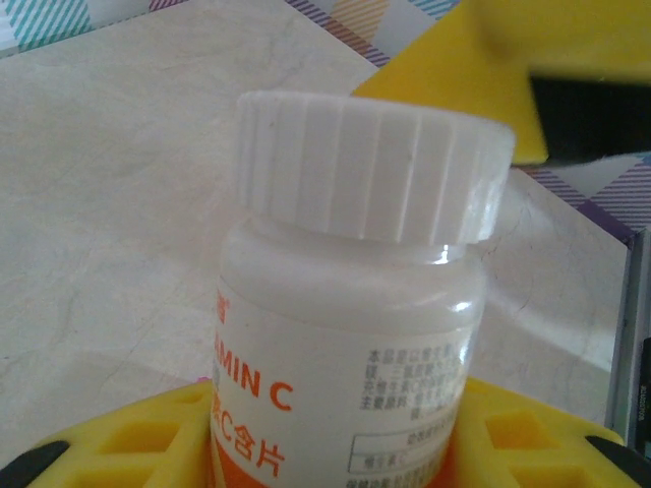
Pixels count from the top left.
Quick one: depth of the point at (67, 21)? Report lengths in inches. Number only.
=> 17.5
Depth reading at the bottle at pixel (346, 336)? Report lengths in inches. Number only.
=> 2.1
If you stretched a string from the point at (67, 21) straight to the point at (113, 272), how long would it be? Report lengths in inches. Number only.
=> 12.6
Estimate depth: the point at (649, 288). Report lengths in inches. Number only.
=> 21.3
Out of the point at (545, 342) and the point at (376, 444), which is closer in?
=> point at (376, 444)
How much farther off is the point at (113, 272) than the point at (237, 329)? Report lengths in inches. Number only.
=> 10.3
